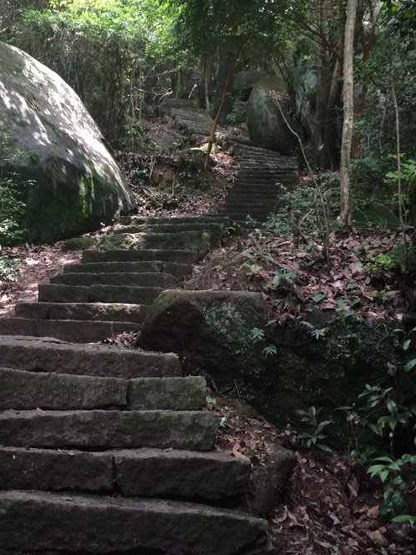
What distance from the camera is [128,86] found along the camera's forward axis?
48.7 ft

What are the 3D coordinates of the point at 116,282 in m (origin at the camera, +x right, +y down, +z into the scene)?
(-0.99, 0.04, 6.13)

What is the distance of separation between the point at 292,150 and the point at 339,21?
453cm

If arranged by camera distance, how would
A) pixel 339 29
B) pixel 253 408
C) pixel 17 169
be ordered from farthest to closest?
pixel 339 29 → pixel 17 169 → pixel 253 408

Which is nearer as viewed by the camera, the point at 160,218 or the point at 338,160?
the point at 160,218

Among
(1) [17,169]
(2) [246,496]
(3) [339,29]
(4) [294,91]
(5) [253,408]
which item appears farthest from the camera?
(4) [294,91]

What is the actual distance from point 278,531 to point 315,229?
3.49m

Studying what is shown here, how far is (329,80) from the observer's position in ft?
45.7

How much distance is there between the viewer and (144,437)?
3.82m

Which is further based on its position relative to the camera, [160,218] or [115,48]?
[115,48]

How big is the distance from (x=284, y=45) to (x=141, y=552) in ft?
43.7

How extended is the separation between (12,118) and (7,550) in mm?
6649

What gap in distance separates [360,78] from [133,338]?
7014mm

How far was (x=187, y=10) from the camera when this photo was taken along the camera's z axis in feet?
37.2

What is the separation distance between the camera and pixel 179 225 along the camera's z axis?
7954 millimetres

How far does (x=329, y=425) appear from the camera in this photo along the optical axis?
456 centimetres

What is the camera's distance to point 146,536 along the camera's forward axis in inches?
132

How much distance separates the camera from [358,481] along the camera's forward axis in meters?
4.32

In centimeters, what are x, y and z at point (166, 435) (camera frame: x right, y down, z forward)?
(-28, 102, 386)

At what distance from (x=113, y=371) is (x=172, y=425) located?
2.34 ft

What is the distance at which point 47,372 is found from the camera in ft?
13.2

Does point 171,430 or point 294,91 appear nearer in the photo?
point 171,430

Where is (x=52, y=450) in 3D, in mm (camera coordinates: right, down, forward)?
(-938, 1029, 3492)
